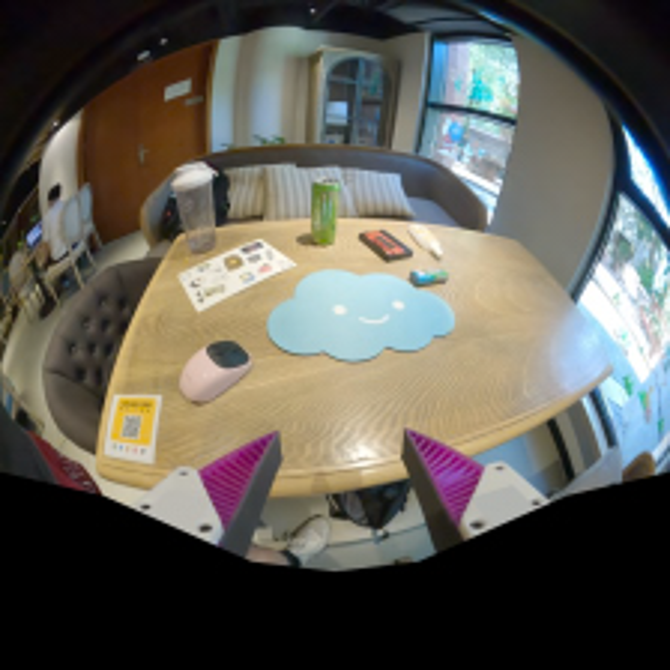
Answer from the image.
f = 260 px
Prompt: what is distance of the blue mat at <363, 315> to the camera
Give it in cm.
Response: 42.3

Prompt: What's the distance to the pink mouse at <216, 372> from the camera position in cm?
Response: 30.0

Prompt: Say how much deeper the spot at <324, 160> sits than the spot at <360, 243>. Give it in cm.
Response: 73.2

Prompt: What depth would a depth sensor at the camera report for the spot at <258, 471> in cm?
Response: 10.5

